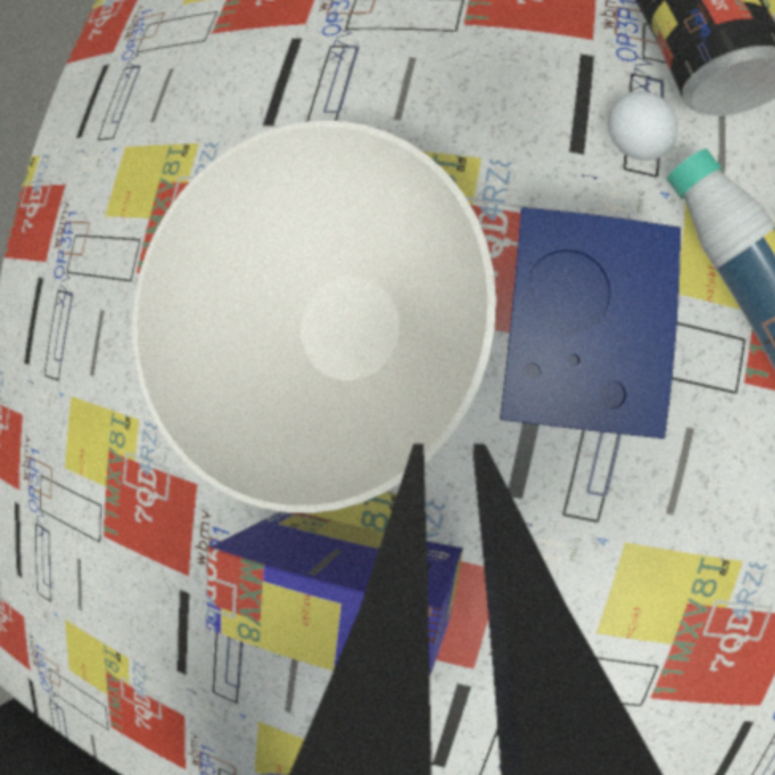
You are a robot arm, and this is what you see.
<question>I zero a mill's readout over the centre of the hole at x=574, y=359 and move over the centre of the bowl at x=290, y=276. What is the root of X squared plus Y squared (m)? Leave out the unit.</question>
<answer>0.12</answer>
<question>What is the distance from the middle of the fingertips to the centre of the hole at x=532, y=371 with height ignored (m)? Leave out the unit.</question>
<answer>0.03</answer>
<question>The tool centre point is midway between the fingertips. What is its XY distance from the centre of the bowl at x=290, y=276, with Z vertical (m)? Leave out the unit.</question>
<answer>0.09</answer>
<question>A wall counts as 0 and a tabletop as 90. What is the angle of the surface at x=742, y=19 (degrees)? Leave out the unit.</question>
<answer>84</answer>
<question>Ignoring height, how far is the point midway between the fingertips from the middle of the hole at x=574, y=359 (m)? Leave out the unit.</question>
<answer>0.05</answer>
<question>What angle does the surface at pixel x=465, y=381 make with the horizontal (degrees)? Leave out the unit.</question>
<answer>65</answer>
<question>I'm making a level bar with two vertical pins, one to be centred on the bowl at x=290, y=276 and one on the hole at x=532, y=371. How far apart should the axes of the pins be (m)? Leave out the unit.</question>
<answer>0.10</answer>
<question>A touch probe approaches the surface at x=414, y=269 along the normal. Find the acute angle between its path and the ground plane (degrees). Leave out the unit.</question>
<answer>36</answer>
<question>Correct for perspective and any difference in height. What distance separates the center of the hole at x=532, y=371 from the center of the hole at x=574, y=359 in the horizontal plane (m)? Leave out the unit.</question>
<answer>0.02</answer>
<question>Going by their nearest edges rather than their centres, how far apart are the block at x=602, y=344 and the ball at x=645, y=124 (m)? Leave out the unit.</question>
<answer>0.05</answer>
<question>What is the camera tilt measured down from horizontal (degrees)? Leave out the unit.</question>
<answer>76</answer>
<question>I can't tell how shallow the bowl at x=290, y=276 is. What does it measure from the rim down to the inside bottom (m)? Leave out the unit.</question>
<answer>0.08</answer>
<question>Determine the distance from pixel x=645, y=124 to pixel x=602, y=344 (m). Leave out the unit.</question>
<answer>0.13</answer>
